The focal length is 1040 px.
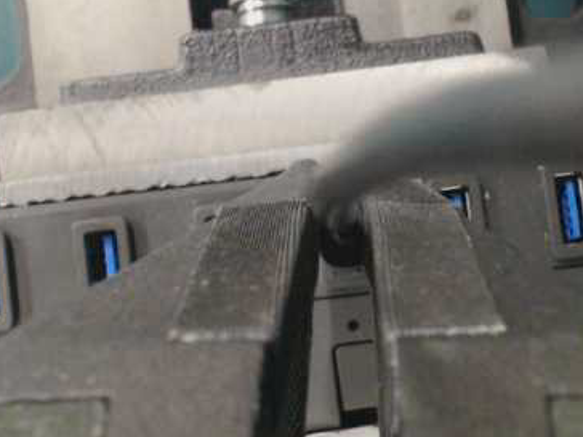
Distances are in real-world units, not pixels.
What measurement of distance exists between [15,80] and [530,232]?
11.4 cm

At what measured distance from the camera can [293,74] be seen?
7.20 inches

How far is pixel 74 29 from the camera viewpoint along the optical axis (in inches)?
8.08

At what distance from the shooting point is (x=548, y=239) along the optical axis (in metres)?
0.183

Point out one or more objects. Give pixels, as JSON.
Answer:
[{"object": "USB", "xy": [337, 224]}]

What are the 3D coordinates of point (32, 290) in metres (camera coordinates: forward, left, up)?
(0.180, 0.044, -0.012)

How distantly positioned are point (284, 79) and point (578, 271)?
0.062 metres

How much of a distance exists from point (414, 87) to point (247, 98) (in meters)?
0.029

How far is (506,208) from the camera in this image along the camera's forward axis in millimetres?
186

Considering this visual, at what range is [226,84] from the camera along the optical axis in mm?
183

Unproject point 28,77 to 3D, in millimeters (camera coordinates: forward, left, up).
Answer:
(219, 54, 29)

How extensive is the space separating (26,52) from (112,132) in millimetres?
40

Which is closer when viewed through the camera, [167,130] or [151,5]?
[167,130]

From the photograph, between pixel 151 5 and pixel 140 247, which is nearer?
pixel 140 247

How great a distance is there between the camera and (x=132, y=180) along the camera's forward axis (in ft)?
0.595

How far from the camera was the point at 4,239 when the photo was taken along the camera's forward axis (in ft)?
0.588

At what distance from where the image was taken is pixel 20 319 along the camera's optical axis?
0.589 feet

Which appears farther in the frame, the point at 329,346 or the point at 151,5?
the point at 151,5
